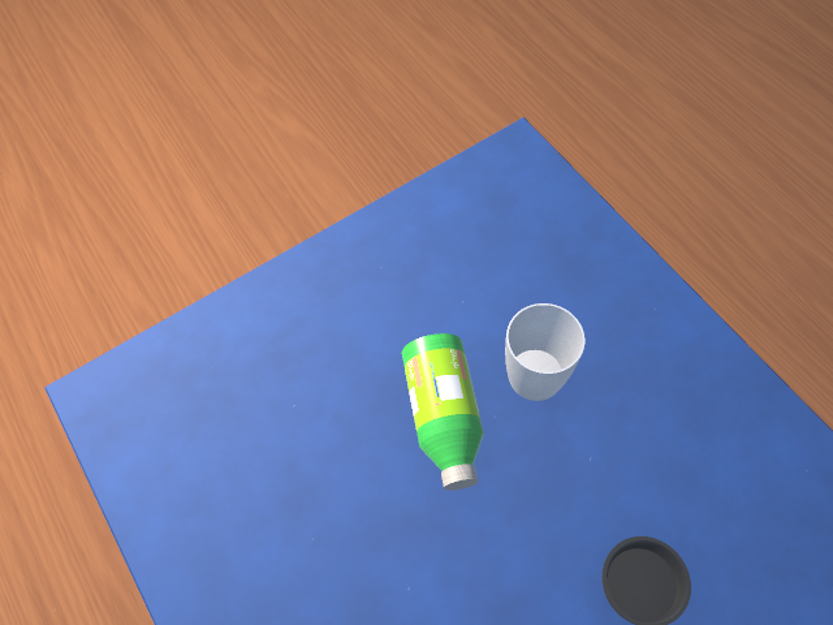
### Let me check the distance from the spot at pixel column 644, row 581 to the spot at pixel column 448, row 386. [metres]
About 0.227 meters.

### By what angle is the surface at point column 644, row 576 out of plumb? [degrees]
About 90 degrees.

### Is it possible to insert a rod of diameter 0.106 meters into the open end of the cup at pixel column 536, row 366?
No.

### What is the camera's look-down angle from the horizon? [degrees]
About 63 degrees.

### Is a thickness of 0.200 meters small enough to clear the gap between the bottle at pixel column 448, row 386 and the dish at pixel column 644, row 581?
No.

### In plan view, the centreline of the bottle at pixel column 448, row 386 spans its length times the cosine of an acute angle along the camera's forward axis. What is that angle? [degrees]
About 6 degrees.

